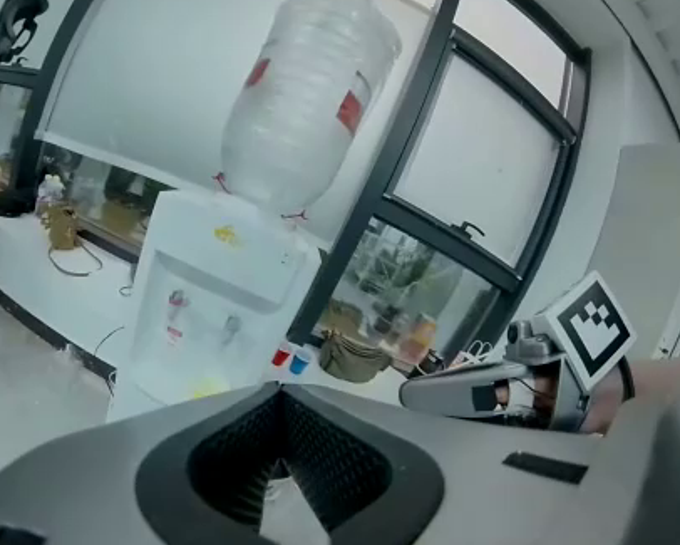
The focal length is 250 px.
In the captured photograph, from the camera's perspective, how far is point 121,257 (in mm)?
856

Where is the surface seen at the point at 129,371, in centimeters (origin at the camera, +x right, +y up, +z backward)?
(-44.1, -22.4, -40.6)

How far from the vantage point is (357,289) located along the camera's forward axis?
1160mm

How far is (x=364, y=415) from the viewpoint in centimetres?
8.3

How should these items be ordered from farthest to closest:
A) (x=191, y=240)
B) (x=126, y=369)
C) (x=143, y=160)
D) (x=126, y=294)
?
1. (x=143, y=160)
2. (x=126, y=294)
3. (x=126, y=369)
4. (x=191, y=240)

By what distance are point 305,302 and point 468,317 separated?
0.893 metres

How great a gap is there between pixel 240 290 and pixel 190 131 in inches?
33.62

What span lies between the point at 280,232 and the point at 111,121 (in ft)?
3.773

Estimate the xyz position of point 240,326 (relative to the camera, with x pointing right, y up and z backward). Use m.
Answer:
(-0.188, -0.105, -0.453)

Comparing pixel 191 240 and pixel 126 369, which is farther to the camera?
pixel 126 369

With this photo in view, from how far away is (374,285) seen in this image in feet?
3.845

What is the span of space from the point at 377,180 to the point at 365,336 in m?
0.714

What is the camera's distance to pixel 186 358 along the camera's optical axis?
0.452 m

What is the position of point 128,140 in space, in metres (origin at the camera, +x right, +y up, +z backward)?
(-0.908, 0.607, -0.788)

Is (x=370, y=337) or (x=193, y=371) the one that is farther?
(x=370, y=337)

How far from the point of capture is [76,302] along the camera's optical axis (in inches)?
23.36

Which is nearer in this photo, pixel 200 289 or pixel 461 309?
pixel 200 289

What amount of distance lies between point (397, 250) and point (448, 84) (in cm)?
77.6

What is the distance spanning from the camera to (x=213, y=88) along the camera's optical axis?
804 millimetres

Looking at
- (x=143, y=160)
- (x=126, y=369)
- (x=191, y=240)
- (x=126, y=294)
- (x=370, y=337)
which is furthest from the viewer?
(x=370, y=337)

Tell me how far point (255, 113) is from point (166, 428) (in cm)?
47.0

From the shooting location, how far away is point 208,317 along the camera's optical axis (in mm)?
440

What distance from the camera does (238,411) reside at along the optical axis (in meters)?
0.074
